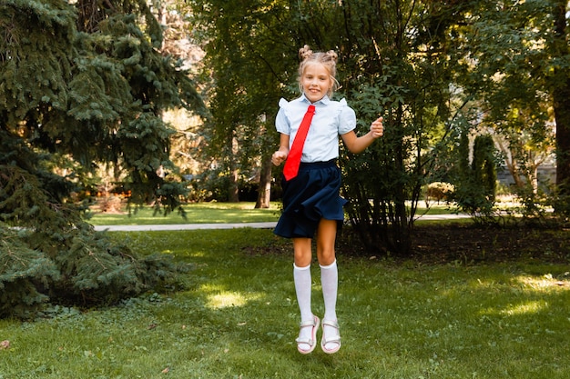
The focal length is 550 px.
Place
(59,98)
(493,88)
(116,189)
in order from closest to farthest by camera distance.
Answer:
(59,98) → (116,189) → (493,88)

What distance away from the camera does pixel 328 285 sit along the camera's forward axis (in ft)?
11.8

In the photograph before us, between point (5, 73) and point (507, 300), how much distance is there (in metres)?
4.88

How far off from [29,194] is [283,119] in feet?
9.44

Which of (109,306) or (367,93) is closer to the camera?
(109,306)

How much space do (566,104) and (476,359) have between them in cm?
671

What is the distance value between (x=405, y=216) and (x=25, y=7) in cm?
562

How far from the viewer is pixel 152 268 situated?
18.2ft

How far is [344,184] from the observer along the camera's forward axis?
786 cm

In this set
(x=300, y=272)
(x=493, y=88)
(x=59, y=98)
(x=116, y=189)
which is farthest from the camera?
(x=493, y=88)

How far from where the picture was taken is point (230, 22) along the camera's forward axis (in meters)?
7.88

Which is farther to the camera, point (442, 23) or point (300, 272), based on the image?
point (442, 23)

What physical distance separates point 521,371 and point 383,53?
16.8 feet

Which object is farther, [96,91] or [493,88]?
[493,88]

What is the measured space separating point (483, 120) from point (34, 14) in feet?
19.1

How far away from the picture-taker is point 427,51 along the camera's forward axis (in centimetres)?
768

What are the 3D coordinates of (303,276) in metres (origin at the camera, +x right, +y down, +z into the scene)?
(0.12, 0.56, 3.57)

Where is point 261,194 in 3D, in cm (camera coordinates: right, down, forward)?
(-91, 18, 2180)

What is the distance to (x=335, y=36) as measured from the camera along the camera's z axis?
305 inches

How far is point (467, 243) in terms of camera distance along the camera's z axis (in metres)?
9.76

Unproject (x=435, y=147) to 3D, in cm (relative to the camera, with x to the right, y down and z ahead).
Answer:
(191, -53, 701)

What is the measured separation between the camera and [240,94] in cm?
930

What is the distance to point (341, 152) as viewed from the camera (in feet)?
25.2
